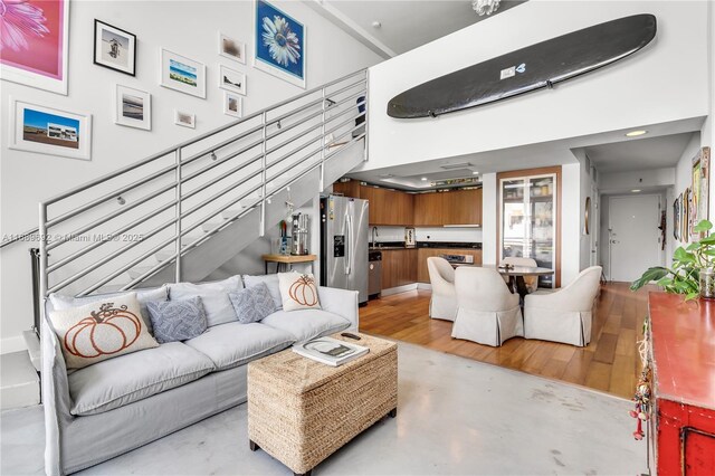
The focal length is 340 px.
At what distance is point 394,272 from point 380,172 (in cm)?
237

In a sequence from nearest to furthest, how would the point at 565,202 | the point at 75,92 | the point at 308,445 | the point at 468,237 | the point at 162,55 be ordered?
the point at 308,445, the point at 75,92, the point at 162,55, the point at 565,202, the point at 468,237

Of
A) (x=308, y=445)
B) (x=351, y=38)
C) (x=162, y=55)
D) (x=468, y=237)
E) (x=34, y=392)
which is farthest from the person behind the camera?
(x=468, y=237)

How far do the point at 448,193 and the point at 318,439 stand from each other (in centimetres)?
643

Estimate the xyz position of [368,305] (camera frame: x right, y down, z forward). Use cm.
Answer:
(18, 116, 580)

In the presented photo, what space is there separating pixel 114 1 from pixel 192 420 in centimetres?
404

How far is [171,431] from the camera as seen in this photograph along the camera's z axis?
2.04 meters

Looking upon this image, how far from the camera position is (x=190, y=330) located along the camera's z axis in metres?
2.56

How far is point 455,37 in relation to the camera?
4.05 metres

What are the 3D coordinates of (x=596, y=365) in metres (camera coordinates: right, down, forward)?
(2.18, 1.17, 3.08)

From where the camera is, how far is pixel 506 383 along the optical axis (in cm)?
273

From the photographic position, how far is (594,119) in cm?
309

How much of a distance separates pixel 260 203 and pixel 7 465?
244cm

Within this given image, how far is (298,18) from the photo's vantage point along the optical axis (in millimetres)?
5355

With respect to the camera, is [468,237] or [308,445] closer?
[308,445]

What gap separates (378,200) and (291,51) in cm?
301

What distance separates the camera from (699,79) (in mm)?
2615

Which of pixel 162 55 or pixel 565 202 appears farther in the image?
pixel 565 202

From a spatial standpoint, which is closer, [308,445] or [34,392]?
[308,445]

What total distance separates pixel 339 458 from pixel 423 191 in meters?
6.51

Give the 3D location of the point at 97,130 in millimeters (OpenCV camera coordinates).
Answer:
(-2574, -1068, 3340)

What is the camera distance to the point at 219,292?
2.98 meters

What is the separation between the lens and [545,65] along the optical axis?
3.23 m
